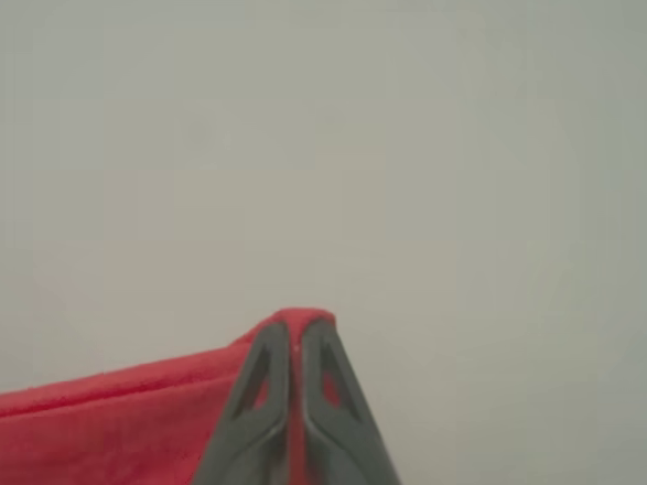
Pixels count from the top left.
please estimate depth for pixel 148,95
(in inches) It's 12.1 inches away.
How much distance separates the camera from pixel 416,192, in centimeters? Pixel 416,192 sits about 29.6 centimeters away.
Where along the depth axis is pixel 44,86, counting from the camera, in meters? Estimated at 0.313 meters.
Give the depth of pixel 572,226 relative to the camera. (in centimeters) Its depth is about 28.8 centimeters.
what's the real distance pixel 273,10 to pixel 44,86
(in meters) About 0.134 meters, straight-line.
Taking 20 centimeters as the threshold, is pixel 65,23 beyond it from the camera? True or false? true
